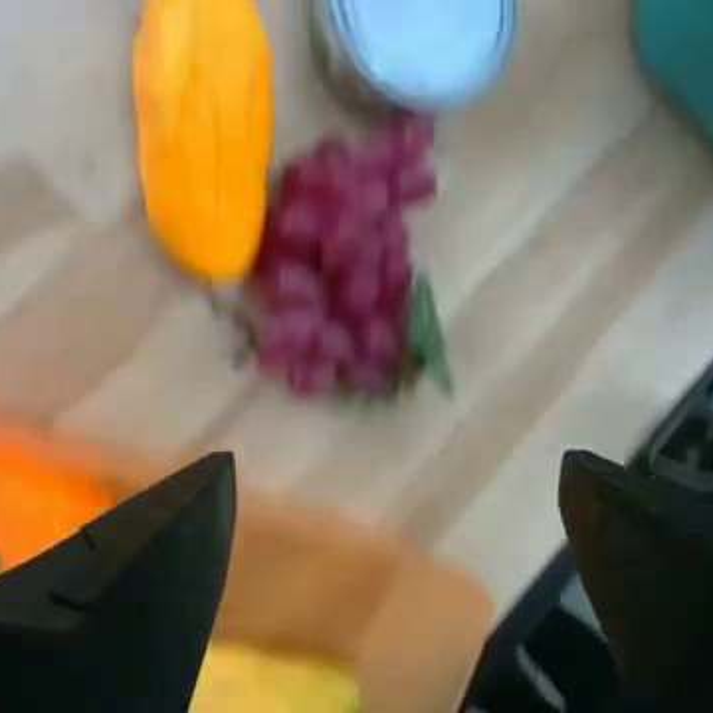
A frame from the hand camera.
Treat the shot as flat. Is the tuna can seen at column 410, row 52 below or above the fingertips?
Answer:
Above.
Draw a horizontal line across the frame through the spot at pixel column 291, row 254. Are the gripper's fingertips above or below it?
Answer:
Below.
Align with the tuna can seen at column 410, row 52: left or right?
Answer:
Right.
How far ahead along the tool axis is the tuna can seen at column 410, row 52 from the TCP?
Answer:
About 7.4 in.
